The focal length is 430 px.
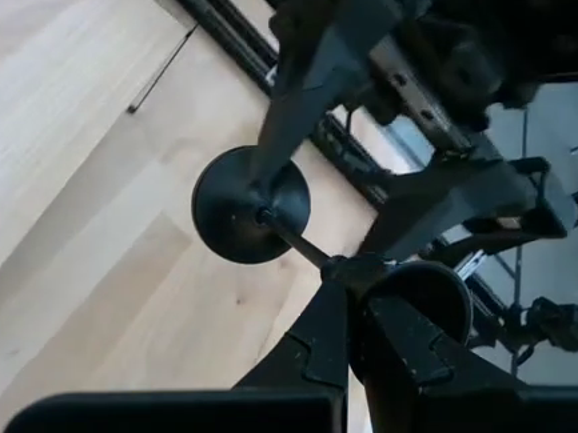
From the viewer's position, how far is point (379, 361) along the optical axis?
76 millimetres

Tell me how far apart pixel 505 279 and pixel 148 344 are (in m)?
2.977

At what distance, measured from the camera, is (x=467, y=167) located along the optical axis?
0.179 metres

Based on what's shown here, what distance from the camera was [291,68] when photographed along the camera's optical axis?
163mm

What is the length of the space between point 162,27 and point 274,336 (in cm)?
35.6

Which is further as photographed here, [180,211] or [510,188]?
[180,211]

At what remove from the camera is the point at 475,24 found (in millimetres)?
159

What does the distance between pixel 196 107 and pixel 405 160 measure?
0.456 metres

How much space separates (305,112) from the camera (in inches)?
5.75

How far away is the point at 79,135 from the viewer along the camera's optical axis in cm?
30.6

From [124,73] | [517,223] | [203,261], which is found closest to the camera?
[517,223]

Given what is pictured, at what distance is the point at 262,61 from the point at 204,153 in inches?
8.28

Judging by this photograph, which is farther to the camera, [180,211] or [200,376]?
[180,211]

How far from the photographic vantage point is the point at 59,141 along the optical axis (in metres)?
0.295

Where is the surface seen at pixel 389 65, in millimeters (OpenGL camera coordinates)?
(41, 62, -176)

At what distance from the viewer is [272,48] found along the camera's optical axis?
0.703 meters

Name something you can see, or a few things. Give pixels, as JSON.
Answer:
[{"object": "thin black metal candlestick", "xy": [254, 207]}]

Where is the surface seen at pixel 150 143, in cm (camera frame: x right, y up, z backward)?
(-16.2, 8.6, -51.2)
